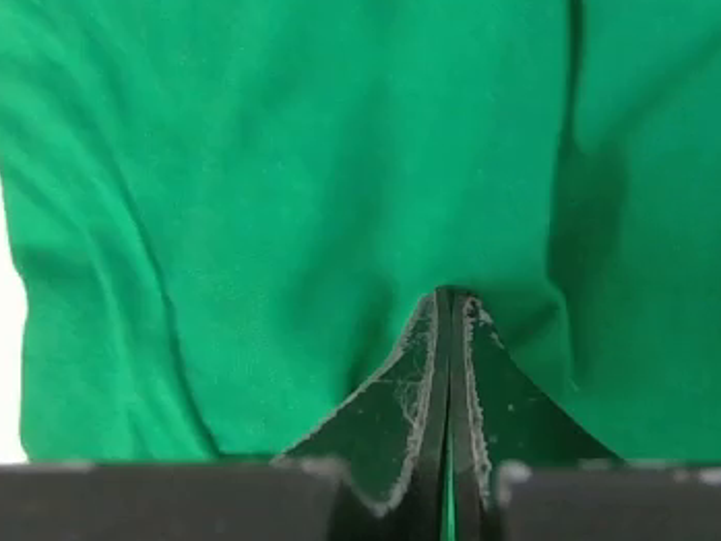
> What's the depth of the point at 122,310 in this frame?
About 21.4 centimeters from the camera.
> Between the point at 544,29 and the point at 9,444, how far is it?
21.6 centimeters
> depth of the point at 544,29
Around 14.3 centimeters.
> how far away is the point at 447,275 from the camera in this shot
Around 16.1 centimeters.
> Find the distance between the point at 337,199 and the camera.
The camera is 17.4 centimeters from the point at 337,199.
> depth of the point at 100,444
22.6 centimeters from the camera.
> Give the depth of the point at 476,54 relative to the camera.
The point at 476,54 sits about 15.1 centimeters away.
